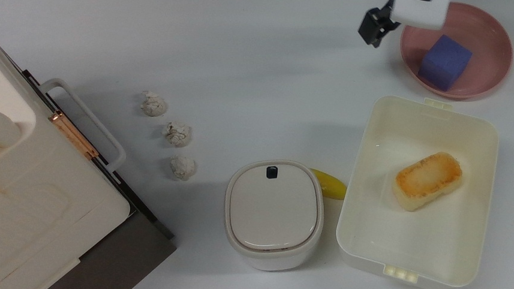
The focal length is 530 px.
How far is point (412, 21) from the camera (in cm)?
64.1
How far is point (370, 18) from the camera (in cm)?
74.2
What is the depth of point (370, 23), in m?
0.746
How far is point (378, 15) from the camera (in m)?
0.737
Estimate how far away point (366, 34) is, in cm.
77.9
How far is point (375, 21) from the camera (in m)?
0.736
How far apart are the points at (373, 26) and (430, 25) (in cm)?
11.8
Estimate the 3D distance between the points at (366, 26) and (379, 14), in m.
0.030
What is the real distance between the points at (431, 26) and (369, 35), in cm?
13.8
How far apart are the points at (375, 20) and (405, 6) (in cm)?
10.2
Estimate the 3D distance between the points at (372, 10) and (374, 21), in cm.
1.6
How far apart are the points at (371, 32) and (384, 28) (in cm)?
3.3
